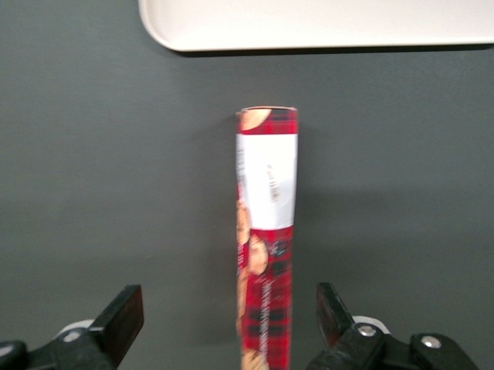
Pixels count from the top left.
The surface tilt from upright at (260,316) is 78 deg.
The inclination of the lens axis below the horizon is 80 deg.
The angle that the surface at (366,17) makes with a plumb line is 90 deg.
